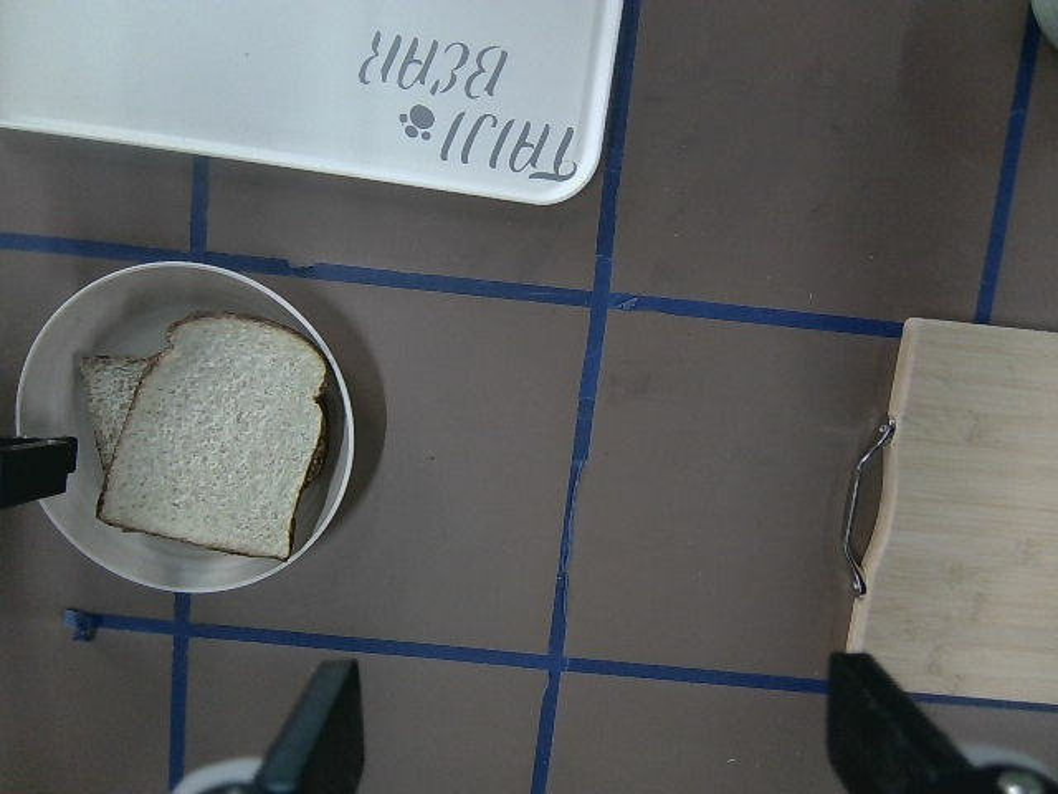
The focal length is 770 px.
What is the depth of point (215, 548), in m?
0.435
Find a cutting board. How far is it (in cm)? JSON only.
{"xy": [956, 612], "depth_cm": 48.3}
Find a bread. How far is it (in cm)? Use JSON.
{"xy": [222, 434], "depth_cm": 42.9}
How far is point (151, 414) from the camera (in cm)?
41.9
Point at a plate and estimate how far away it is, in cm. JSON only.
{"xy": [123, 313], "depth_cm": 45.8}
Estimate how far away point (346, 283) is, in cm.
46.4
